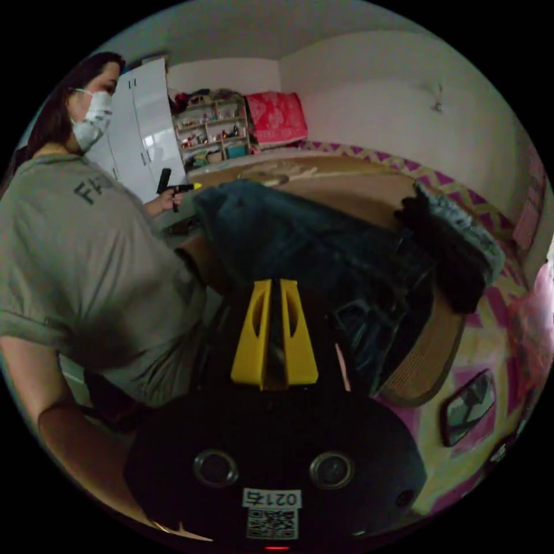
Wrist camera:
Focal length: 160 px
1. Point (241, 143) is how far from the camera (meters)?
2.73 m
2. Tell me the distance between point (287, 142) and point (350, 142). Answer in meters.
1.33 m
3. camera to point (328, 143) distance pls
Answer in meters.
2.31 m
